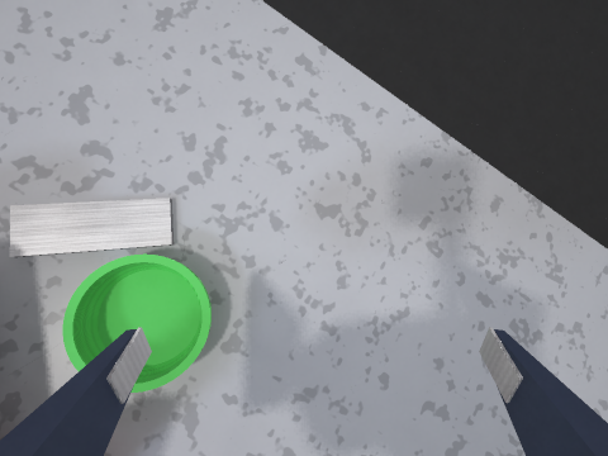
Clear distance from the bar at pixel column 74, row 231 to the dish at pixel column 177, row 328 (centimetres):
0.6
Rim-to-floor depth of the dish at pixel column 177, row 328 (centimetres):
1.5
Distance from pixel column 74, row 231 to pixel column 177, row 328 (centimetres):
6.9
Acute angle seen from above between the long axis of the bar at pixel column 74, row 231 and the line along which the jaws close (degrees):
6
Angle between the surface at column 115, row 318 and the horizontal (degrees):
0
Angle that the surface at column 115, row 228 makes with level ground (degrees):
0
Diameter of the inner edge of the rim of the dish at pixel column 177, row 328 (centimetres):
5.3
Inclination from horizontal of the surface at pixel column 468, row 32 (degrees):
0
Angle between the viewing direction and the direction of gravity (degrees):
11
